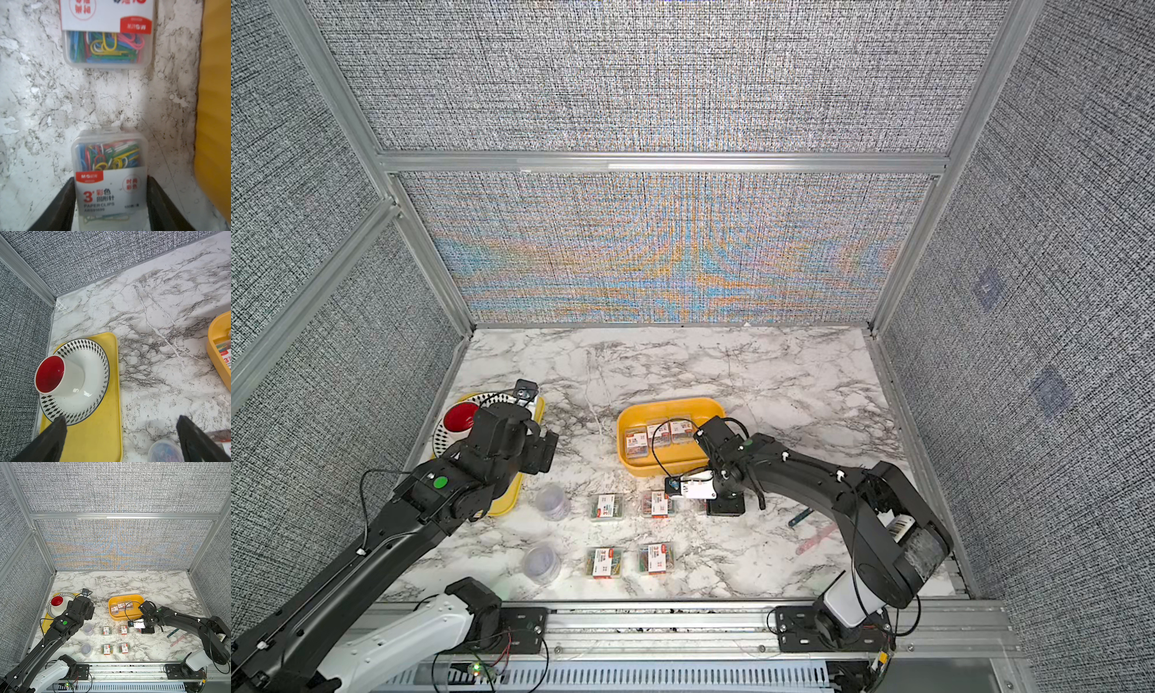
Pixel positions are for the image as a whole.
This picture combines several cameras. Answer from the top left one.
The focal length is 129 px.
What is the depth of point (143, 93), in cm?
10.6
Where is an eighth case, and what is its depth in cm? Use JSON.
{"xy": [111, 175], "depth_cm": 8.7}
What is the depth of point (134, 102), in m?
0.107
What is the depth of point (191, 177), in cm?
13.1
